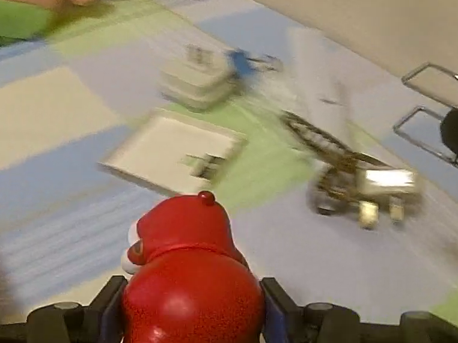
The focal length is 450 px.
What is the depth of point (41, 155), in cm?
37.5
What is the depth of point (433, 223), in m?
0.306
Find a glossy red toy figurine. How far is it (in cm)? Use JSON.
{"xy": [192, 304], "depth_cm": 11.7}
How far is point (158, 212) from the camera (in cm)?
15.3
